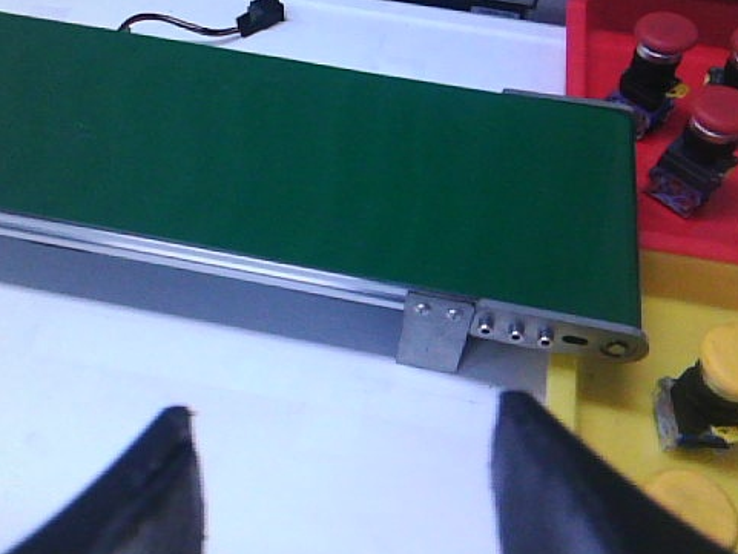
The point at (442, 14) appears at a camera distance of 60.2 centimetres.
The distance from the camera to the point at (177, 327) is 42.5 centimetres.
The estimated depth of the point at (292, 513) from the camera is 36.9 centimetres.
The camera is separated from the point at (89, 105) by 42.1 centimetres.
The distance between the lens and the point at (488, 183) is 40.5 centimetres.
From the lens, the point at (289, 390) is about 40.6 centimetres away.
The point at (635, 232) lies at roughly 39.4 centimetres from the camera.
